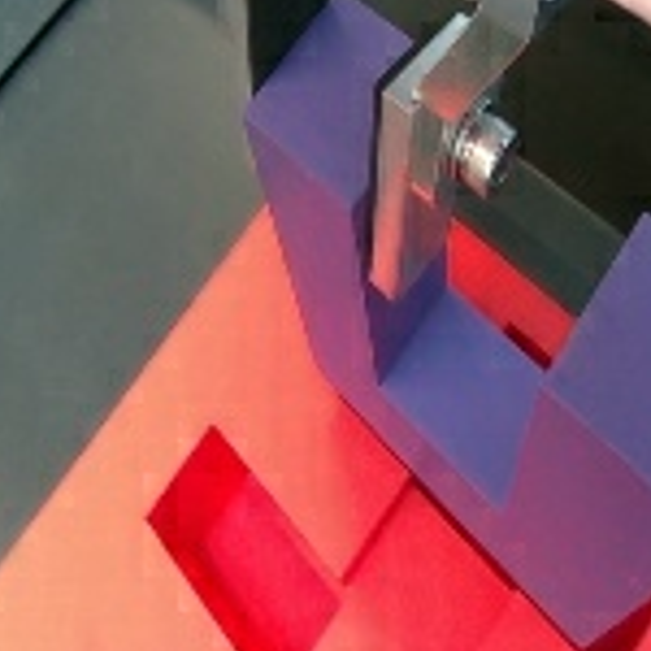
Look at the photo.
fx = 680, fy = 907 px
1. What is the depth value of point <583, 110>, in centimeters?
Roughly 27.5 centimeters.
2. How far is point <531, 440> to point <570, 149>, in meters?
I get 0.187 meters.
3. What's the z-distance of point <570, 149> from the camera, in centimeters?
28.7 centimeters from the camera.
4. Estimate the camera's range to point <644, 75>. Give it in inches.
The depth is 9.9 inches.
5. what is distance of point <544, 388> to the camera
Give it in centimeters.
About 11.0 centimeters.
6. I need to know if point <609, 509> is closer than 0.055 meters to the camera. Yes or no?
No
